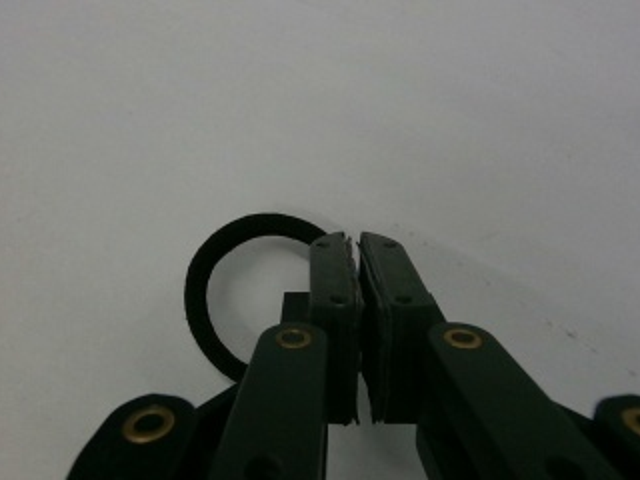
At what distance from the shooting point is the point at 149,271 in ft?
0.42

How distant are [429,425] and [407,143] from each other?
0.09 meters

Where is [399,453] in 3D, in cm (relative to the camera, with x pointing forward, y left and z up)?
(10.1, -1.8, -5.0)

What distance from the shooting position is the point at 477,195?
0.13 metres

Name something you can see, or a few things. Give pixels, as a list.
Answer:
- thin black rubber ring (237, 291)

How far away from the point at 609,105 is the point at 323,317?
12.5 centimetres

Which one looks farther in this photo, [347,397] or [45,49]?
[45,49]

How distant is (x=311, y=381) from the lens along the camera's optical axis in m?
0.06

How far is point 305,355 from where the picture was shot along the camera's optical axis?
2.61 inches

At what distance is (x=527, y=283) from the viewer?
11.6cm

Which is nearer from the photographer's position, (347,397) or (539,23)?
(347,397)

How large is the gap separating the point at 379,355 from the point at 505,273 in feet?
0.19

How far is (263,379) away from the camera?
0.199 feet

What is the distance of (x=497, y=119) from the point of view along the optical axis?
0.14 m

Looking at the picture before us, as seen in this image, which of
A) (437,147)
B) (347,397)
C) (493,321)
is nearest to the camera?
(347,397)

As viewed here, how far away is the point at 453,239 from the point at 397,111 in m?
0.05

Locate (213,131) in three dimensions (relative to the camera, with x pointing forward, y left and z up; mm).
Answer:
(149, 37, 37)

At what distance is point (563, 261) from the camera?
0.385 ft
